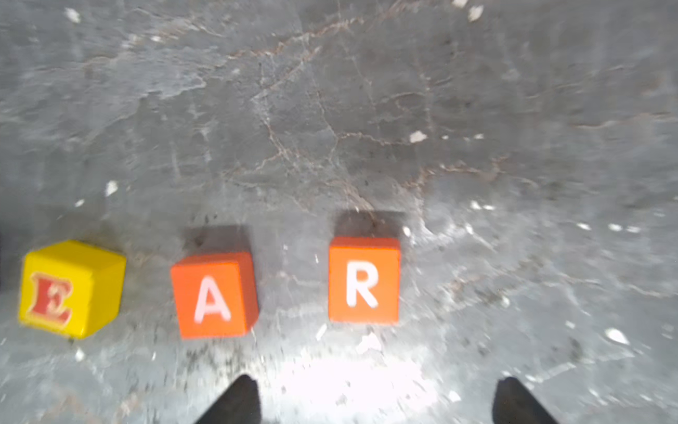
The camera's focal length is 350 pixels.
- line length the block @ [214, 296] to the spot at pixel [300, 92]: 0.09 m
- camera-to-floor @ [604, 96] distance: 0.13 m
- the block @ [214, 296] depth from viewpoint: 0.15 m
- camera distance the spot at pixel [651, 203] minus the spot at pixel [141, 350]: -0.05 m
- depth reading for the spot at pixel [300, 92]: 0.15 m
